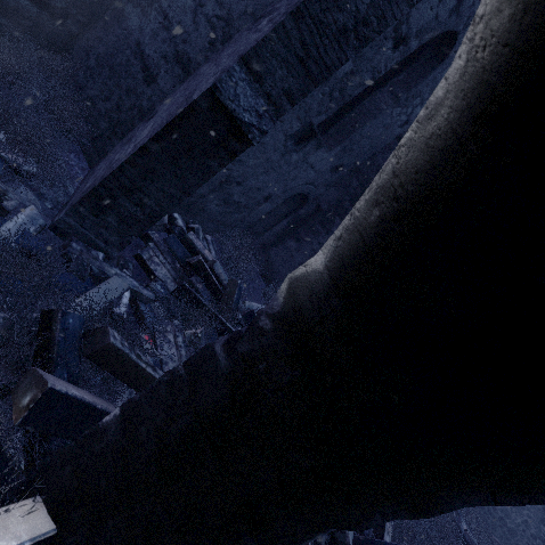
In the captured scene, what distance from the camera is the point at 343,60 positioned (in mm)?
3325

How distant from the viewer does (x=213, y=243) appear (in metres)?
6.80

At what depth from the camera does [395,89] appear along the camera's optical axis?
254 inches

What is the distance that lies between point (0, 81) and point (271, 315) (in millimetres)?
4679

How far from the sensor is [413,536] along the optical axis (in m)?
6.00

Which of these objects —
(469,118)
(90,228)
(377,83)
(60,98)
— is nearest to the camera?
(469,118)

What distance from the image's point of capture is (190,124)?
3.30 meters

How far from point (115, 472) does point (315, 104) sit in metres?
5.24

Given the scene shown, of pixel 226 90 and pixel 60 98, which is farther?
pixel 60 98

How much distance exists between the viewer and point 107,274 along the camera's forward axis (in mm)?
3771

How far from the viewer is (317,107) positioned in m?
5.53

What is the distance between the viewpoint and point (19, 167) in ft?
12.1

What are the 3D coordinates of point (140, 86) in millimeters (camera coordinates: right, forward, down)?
(-1694, 4865, -2422)

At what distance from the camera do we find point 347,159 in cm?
744

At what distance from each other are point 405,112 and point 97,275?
20.5 feet

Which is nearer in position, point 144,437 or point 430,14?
point 144,437

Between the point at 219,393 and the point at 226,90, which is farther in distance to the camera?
the point at 226,90

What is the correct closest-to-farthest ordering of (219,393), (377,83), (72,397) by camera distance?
1. (219,393)
2. (72,397)
3. (377,83)

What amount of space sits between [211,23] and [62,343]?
4166 mm

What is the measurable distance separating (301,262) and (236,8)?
4935 millimetres

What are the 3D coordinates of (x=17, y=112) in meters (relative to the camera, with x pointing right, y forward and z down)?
(-2.57, 3.86, -1.62)

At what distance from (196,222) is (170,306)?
9.18 feet

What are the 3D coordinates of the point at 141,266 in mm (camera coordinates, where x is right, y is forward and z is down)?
(-1613, 4656, -74)
